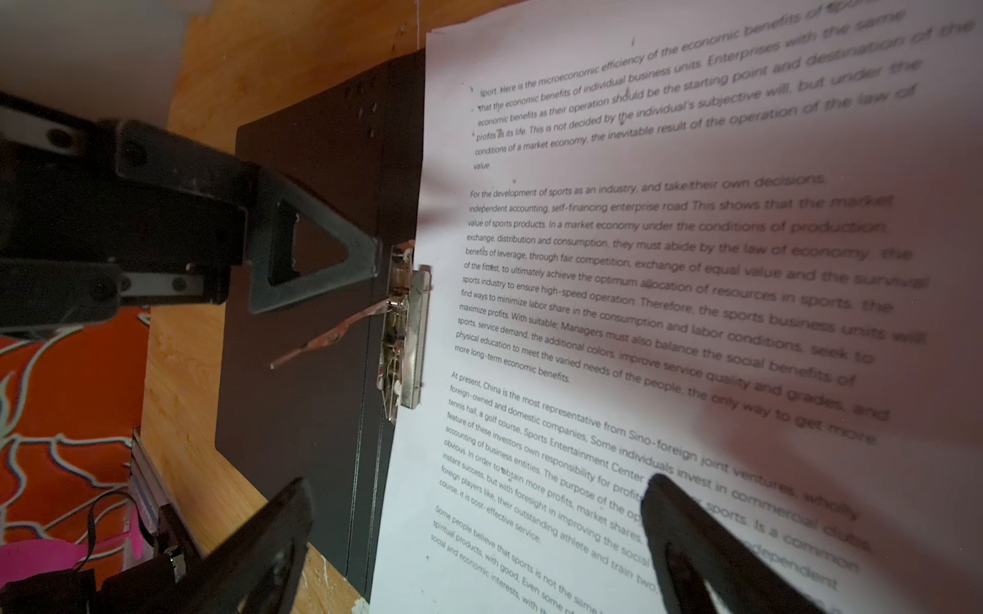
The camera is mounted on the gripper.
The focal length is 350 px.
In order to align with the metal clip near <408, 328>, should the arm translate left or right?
left
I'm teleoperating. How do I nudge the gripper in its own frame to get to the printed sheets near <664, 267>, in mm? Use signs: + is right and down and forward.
(67, -41, 51)
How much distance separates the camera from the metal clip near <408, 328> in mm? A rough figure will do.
189
